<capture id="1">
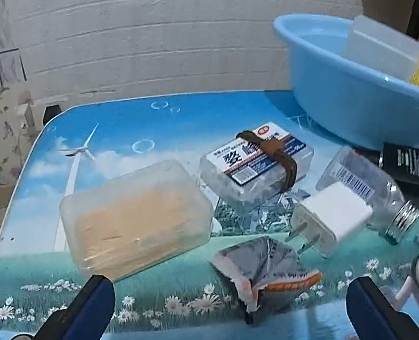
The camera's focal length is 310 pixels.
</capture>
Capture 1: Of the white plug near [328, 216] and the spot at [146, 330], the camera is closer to the spot at [146, 330].
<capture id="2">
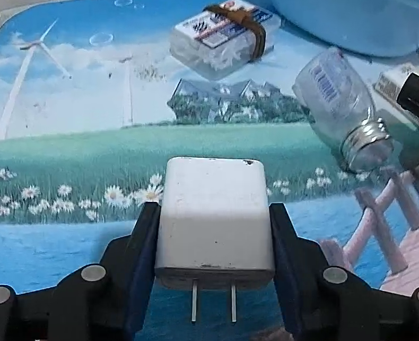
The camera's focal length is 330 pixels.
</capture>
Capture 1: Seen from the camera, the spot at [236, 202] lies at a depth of 21.8 centimeters.
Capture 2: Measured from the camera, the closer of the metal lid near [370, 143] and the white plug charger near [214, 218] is the white plug charger.
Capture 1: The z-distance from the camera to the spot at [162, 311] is 16.5 centimeters.
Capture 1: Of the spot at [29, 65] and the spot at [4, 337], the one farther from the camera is the spot at [29, 65].
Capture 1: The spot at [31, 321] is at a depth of 15.2 centimeters.
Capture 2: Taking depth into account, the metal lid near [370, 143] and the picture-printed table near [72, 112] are 18.4 centimeters apart.
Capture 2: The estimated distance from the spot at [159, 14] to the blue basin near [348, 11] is 17.9 centimeters.
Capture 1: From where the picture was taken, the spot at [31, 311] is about 15.8 centimeters away.
